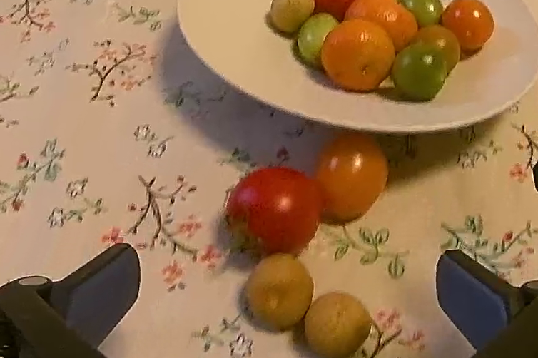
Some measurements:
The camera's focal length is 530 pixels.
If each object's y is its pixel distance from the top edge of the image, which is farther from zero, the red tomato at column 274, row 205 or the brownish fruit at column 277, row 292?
the brownish fruit
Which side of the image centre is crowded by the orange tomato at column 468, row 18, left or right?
right
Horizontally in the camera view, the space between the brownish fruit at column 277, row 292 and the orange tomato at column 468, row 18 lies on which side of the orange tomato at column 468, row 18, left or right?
left
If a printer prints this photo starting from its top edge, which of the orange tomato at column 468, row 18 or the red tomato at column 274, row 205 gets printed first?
the orange tomato
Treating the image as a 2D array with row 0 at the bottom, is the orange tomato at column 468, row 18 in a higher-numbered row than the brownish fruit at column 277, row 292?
yes
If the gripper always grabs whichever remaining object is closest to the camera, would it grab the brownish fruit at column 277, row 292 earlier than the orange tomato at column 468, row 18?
yes
